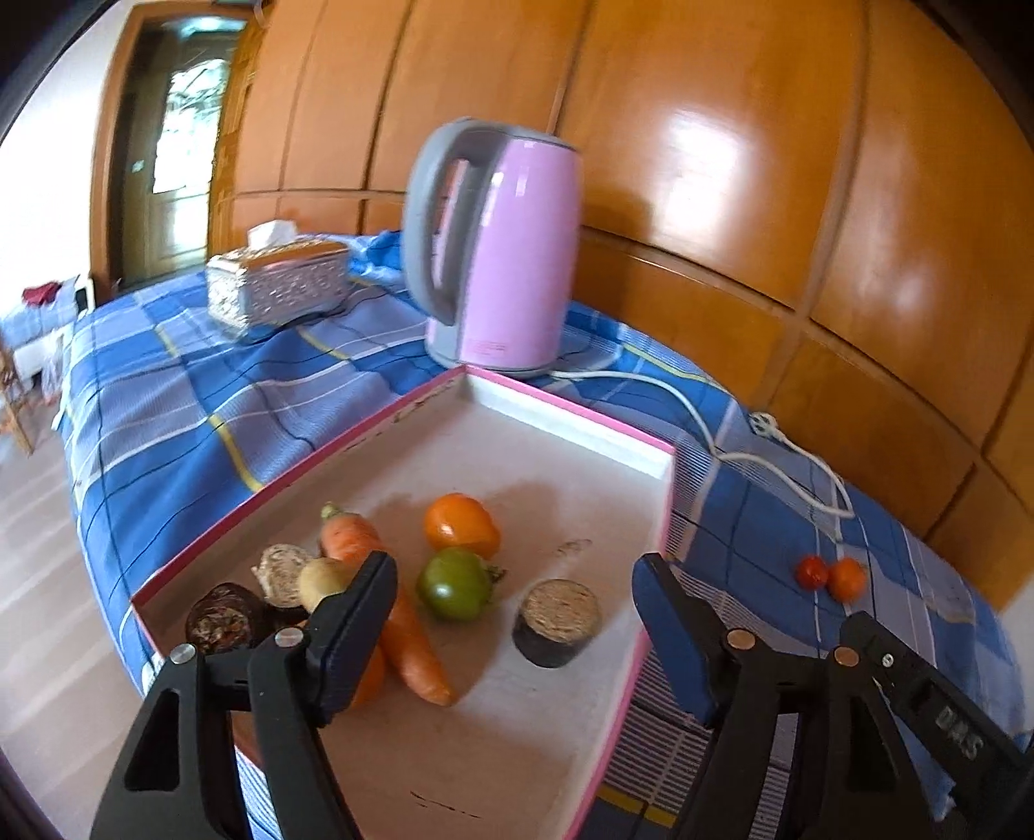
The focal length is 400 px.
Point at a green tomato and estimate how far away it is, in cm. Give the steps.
Position in the image: (453, 585)
Edges: (426, 565), (486, 605)
Apparent span = sqrt((486 - 426)^2 + (605 - 565)^2) = 72 px
True span: about 3.1 cm
Depth = focal length * true span / apparent span = 400 * 3.1 / 72 = 17.2 cm
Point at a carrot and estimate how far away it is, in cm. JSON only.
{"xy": [349, 537], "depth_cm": 16.4}
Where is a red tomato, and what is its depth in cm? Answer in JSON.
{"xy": [813, 572], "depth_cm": 23.5}
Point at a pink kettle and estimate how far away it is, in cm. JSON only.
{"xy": [493, 287], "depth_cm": 32.9}
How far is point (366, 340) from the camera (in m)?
0.409
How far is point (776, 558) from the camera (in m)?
0.262
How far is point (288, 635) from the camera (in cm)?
6.9
